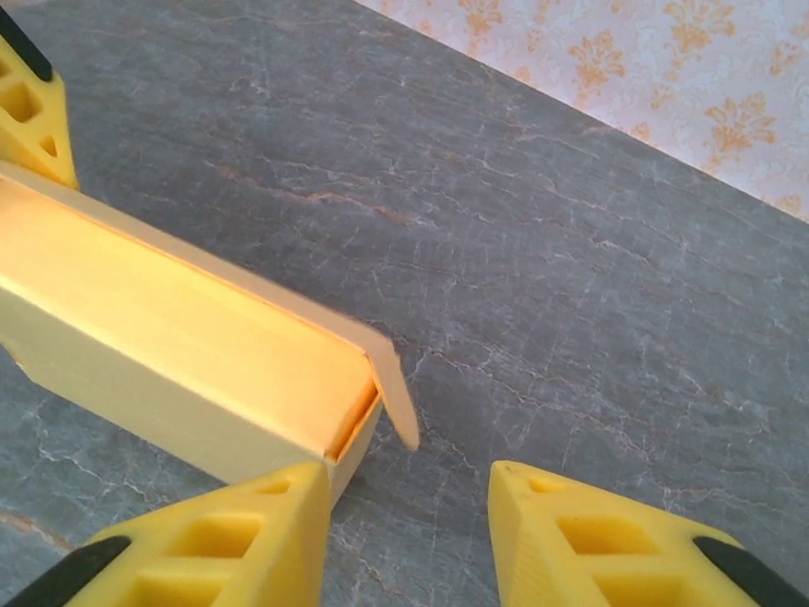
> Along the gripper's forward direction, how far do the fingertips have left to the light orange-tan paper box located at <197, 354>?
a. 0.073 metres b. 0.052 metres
b.
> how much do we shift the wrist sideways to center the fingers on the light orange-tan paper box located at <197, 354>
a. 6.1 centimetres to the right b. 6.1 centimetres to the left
b.
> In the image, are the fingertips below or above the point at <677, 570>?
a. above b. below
a.
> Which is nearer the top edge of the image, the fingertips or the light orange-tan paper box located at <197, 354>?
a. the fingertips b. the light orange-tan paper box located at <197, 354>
b.
